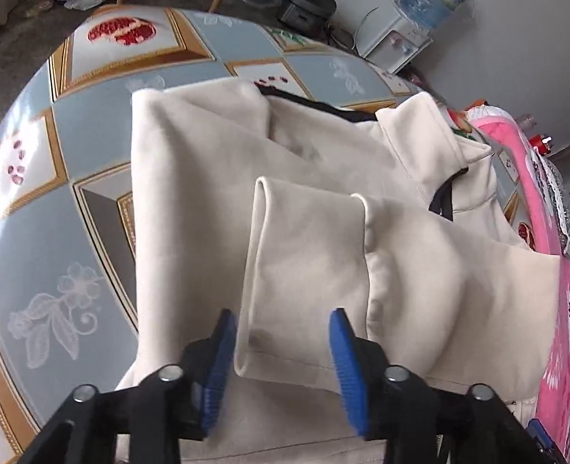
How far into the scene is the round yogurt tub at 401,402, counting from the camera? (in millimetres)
Not in this picture.
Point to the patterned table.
38,222
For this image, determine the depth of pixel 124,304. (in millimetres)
125
